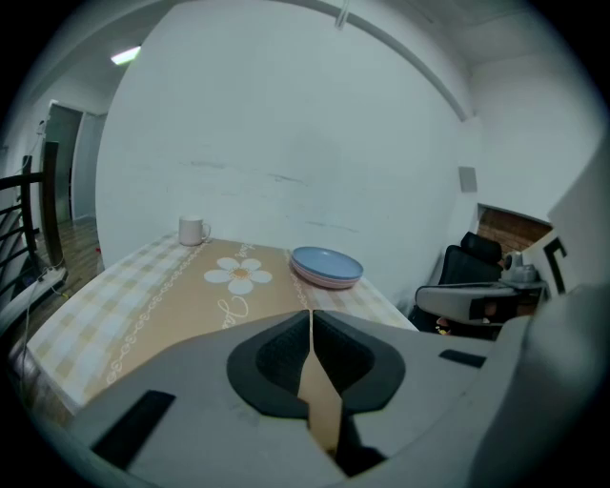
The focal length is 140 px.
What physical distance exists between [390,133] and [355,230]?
21.10 inches

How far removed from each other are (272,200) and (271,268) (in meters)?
0.271

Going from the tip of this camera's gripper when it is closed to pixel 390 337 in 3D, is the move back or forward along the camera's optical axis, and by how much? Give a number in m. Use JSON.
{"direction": "back", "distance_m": 0.048}

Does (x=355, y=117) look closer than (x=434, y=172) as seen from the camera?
Yes

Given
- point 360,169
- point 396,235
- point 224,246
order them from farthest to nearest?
point 396,235, point 360,169, point 224,246

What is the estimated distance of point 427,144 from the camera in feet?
2.091

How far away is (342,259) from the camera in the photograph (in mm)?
563

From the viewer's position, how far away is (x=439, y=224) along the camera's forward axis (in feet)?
2.888

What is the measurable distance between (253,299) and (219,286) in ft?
0.292

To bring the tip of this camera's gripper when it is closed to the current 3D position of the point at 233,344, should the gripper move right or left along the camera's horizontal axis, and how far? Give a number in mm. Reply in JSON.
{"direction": "left", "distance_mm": 45}

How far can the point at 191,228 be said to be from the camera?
0.396 meters

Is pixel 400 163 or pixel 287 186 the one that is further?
pixel 400 163

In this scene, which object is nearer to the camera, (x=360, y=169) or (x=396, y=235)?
(x=360, y=169)

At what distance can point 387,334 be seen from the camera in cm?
6.6

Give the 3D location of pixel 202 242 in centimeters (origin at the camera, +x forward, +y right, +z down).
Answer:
(46.5, -39.4, 0.1)

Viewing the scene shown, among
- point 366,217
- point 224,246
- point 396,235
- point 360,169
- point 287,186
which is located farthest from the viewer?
point 396,235

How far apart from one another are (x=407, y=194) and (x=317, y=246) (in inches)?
23.64

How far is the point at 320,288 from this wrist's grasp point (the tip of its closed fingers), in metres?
0.303

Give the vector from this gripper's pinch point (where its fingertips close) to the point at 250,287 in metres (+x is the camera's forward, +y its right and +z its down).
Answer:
(0.217, -0.149, 0.057)

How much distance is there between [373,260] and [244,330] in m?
0.816

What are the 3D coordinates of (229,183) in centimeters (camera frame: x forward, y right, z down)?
(48.3, -30.0, -22.3)

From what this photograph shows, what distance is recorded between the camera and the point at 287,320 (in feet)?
0.292

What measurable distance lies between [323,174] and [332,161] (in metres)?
0.070

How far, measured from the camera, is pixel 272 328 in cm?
7.7

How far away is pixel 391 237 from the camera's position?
765mm

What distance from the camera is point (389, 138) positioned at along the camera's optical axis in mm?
573

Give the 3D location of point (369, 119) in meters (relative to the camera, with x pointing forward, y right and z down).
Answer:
(0.519, 0.284, -0.573)
